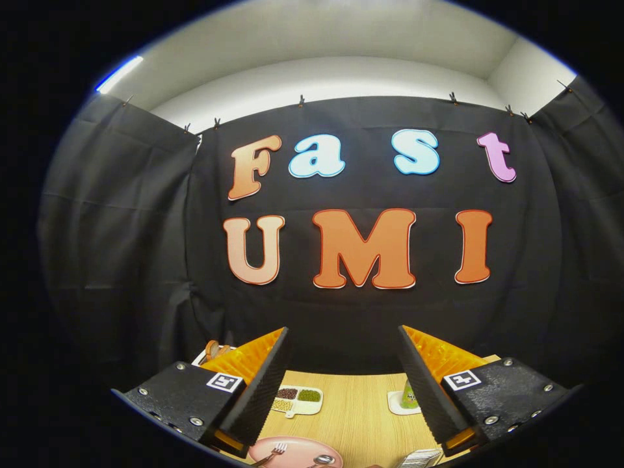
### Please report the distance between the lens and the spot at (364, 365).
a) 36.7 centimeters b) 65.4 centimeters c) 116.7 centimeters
b) 65.4 centimeters

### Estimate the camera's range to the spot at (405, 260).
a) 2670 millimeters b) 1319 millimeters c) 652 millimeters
c) 652 millimeters

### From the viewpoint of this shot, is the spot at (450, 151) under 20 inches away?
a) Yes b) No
b) No

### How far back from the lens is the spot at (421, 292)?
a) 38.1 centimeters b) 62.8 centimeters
b) 62.8 centimeters

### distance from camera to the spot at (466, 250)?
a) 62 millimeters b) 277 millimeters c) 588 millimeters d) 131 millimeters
c) 588 millimeters

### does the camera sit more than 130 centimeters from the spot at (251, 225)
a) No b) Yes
a) No

